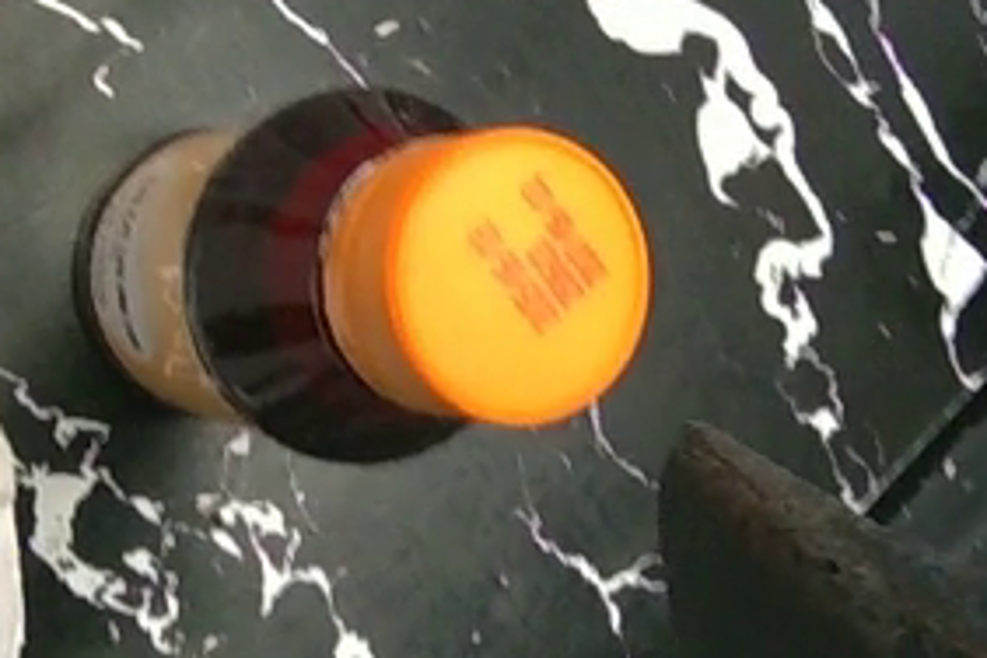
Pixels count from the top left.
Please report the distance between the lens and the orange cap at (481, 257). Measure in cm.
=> 12.8 cm
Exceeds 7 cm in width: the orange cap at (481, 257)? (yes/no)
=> no
